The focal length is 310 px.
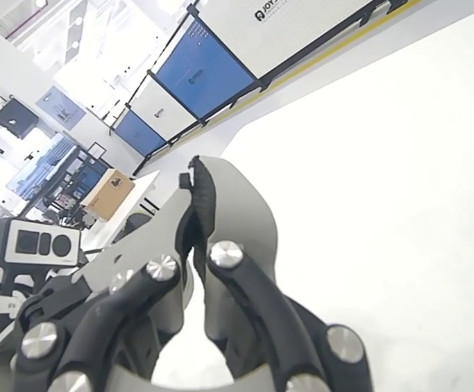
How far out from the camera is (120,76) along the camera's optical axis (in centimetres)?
509.6

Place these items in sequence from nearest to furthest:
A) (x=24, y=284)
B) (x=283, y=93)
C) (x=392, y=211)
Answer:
(x=24, y=284) → (x=392, y=211) → (x=283, y=93)

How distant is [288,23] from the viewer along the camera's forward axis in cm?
226.0

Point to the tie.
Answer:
[183,180]

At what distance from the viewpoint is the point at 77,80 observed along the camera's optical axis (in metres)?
4.938

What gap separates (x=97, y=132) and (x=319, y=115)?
156.04 inches

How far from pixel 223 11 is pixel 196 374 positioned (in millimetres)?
2660

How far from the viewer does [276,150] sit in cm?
51.8

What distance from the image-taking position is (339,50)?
7.043 feet

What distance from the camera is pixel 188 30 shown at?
2688mm

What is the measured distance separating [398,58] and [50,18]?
5532mm

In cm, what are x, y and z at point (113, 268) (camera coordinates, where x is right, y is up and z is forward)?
(-6.0, -3.5, 14.7)

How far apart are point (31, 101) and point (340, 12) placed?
3283 millimetres

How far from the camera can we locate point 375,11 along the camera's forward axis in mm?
2043

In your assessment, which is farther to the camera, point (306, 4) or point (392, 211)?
point (306, 4)

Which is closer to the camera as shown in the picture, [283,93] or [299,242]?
[299,242]

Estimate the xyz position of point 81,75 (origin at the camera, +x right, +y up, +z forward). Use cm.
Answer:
(-267.6, 206.9, 498.6)

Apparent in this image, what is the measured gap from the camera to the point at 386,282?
0.809 ft
